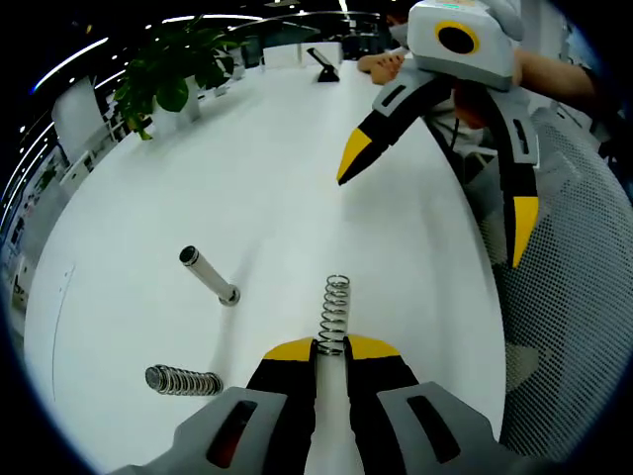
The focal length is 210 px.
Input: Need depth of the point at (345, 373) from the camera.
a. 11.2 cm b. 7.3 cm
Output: a.
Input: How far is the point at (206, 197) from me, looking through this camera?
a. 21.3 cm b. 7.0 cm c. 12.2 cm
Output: a.
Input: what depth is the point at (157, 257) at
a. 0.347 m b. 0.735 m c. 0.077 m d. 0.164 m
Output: d.
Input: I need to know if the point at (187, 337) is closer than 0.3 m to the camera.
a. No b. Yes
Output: b.
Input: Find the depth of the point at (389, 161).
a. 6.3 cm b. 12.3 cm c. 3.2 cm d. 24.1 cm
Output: d.
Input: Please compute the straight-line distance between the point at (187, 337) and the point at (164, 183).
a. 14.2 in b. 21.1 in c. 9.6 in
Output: c.
